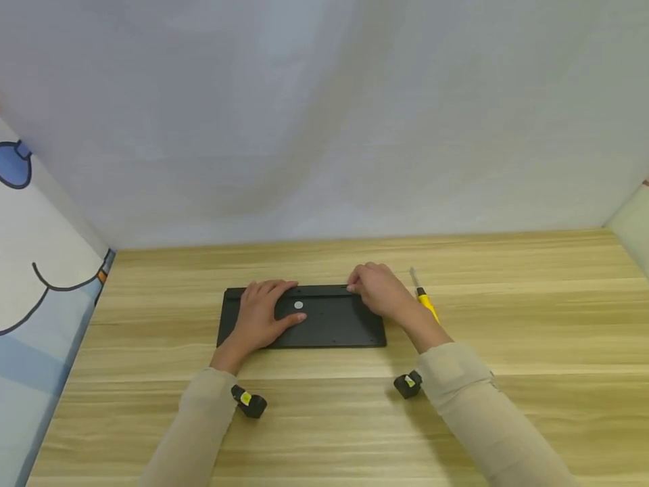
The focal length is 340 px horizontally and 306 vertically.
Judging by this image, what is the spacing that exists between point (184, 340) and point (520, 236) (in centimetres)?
67.0

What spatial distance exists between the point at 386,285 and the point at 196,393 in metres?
0.31

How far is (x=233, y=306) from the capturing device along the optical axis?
614 millimetres

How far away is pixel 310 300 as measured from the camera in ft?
2.04

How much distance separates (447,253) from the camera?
68.7cm

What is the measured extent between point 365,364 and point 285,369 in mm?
129

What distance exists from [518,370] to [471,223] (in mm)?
294

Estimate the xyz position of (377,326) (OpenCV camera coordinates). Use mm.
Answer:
(90, 155, 595)

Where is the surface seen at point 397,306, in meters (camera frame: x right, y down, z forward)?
(0.106, 0.102, 0.516)

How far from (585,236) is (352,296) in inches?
18.56

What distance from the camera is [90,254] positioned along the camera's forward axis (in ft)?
2.05

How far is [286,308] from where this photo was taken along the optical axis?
617 mm

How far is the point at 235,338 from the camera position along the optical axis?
51.2 cm

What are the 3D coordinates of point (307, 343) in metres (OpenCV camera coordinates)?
(-0.029, 0.185, 0.575)

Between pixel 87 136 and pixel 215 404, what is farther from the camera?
pixel 87 136

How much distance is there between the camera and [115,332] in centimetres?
58.7

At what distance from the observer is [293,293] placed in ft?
2.02

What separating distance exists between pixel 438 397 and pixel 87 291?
2.059ft

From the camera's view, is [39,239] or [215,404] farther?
[39,239]

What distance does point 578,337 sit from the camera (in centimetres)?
59.1
